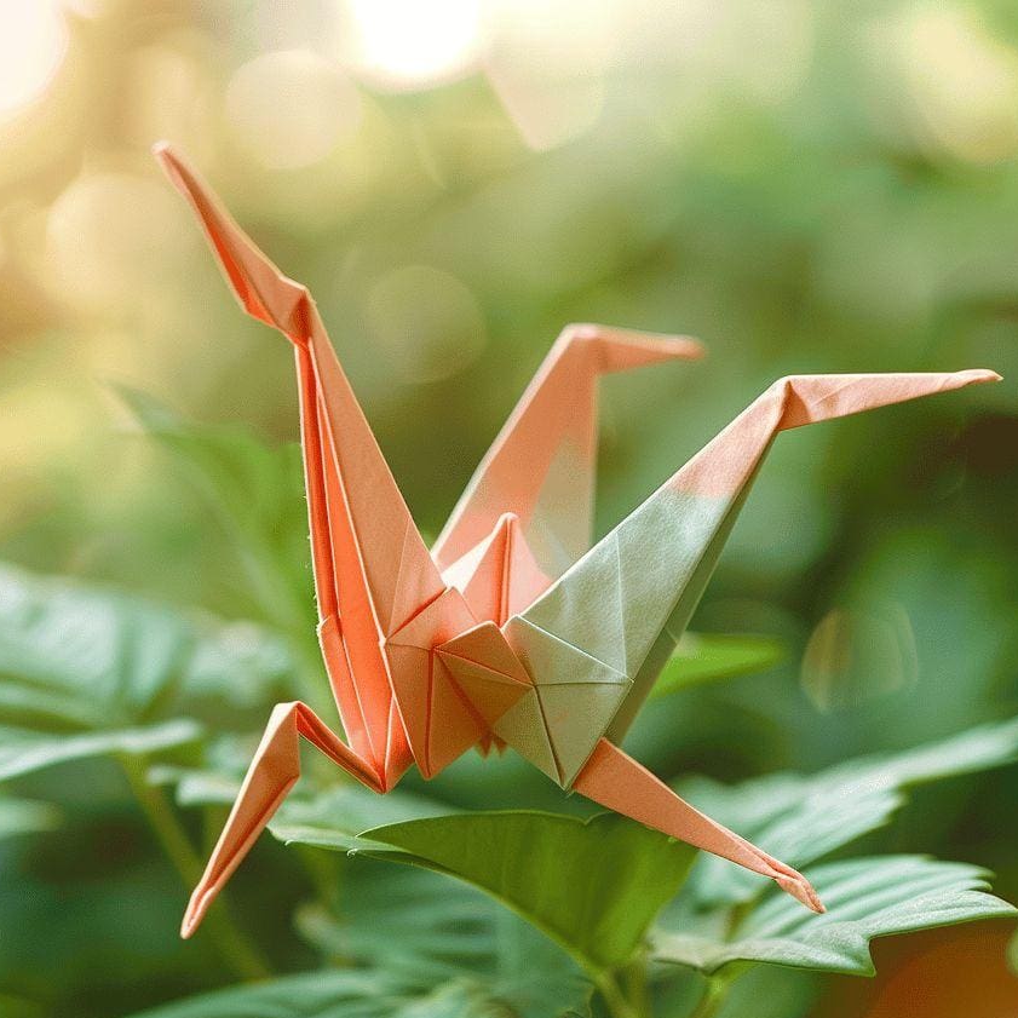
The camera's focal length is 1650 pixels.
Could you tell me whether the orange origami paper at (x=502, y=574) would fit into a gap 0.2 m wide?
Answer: yes
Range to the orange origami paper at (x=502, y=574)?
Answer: The orange origami paper at (x=502, y=574) sits about 0.219 m away.
